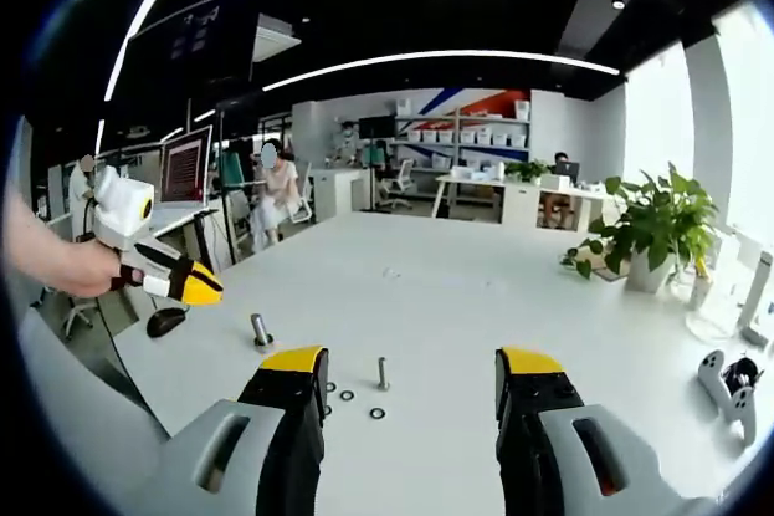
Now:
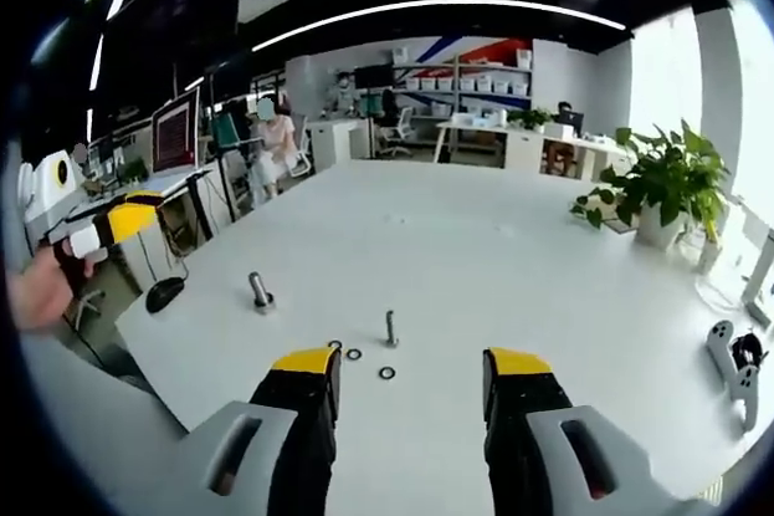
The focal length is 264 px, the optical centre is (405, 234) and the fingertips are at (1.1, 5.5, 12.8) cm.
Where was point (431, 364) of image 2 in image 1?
[420, 406]
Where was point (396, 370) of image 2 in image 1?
[386, 411]
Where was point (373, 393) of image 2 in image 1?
[363, 431]
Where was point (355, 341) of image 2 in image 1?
[348, 383]
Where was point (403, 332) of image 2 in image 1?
[394, 377]
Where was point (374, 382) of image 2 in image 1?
[365, 421]
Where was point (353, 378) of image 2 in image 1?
[345, 416]
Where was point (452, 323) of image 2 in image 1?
[442, 370]
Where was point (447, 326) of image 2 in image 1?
[437, 372]
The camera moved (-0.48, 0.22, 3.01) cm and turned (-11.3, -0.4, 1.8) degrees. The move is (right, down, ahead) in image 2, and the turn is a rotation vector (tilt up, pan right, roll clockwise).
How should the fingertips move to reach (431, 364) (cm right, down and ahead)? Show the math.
Same point in image 1: (420, 406)
Lens distortion: too large to triangulate
Estimated depth ~ 28.7 cm
Right of the camera ~ 3.2 cm
Down from the camera ~ 15.6 cm
From the fingertips = (right, down, depth) - fingertips = (3.2, 15.6, 28.7) - (1.1, 5.5, 12.8) = (2.1, 10.1, 15.9) cm
If I closed now, would that point be between the fingertips? no
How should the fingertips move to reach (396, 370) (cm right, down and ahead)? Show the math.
Same point in image 1: (386, 411)
Lens distortion: too large to triangulate
Estimated depth ~ 28.1 cm
Right of the camera ~ -1.1 cm
Down from the camera ~ 16.0 cm
From the fingertips = (right, down, depth) - fingertips = (-1.1, 16.0, 28.1) - (1.1, 5.5, 12.8) = (-2.2, 10.5, 15.3) cm
If I closed now, would that point be between the fingertips? no
